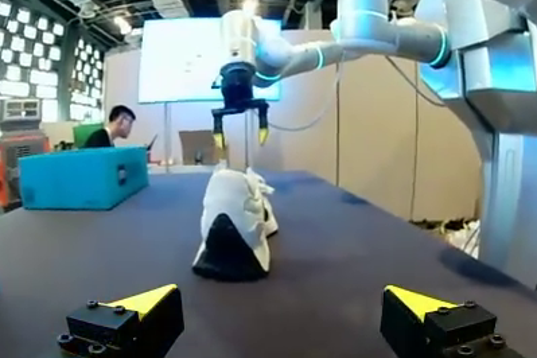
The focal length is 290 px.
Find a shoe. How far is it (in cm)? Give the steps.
Pixel: (233, 253)
Edges: (201, 221), (265, 232)
Size in the image = √((265 − 201)² + (232 − 221)²) = 65 px
Physical size ≈ 7.6 cm
Depth = focal length × physical size ÷ size in the image = 290 × 7.6 ÷ 65 = 33.9 cm
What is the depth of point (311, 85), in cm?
238.8
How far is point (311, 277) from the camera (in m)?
0.32
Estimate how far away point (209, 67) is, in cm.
185.7
